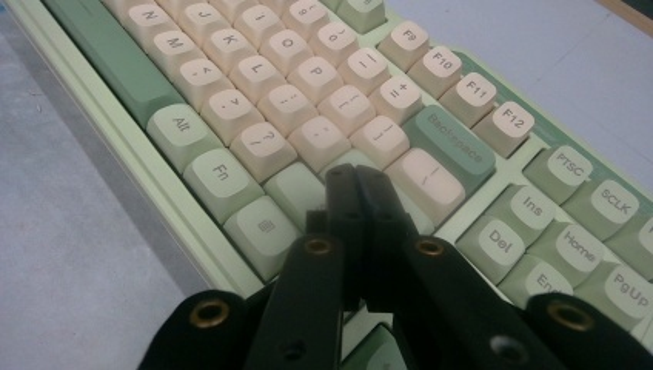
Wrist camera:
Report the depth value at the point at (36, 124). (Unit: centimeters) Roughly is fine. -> 13 cm
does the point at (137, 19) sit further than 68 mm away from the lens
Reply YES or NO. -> YES
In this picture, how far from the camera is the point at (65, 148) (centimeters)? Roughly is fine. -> 13 cm
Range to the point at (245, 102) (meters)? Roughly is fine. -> 0.12 m
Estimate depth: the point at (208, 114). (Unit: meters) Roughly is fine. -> 0.12 m
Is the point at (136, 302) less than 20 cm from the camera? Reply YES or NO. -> YES
